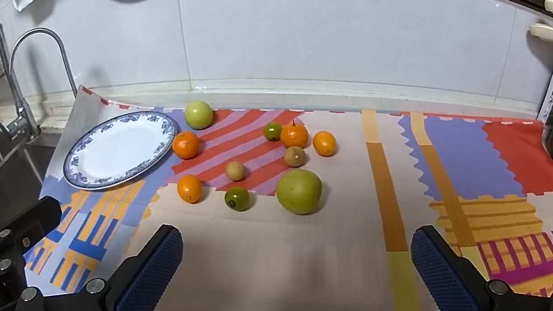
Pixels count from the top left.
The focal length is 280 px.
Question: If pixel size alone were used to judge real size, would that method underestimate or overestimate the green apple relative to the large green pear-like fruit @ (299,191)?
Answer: underestimate

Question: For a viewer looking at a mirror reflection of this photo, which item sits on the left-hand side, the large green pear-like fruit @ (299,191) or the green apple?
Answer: the large green pear-like fruit

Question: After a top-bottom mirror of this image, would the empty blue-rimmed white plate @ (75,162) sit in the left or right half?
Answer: left

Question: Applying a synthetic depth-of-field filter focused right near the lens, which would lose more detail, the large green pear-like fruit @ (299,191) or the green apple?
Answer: the green apple

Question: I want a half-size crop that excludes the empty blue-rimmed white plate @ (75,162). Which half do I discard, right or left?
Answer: left

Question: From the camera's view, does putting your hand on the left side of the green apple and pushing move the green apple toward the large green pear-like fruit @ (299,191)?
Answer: yes

